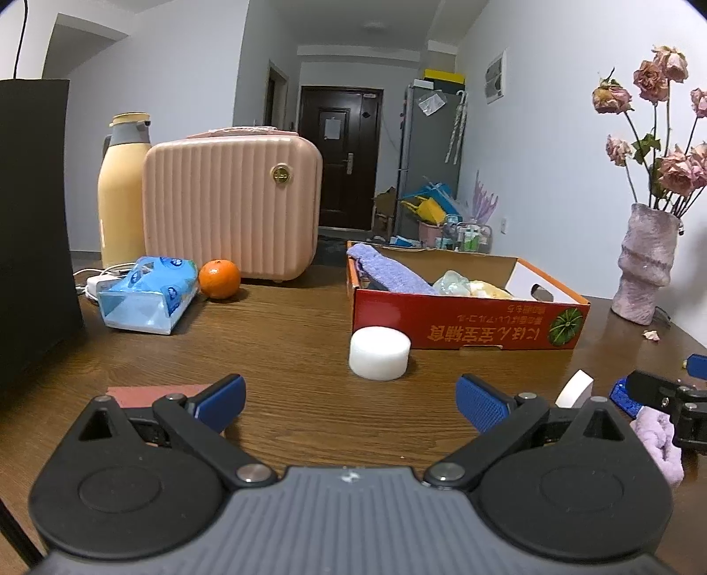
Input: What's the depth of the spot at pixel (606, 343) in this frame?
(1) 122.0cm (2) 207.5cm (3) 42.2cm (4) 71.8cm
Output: 3
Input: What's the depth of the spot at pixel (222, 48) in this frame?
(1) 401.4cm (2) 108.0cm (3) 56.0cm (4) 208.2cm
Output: 4
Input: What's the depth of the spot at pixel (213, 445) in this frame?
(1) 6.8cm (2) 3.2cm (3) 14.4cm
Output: 1
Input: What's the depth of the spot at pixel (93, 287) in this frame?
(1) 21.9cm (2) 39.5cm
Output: 2
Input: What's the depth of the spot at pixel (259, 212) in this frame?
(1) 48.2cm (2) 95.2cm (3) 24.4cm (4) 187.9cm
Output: 1
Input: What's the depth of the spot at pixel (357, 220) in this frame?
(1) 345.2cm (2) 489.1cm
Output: 2
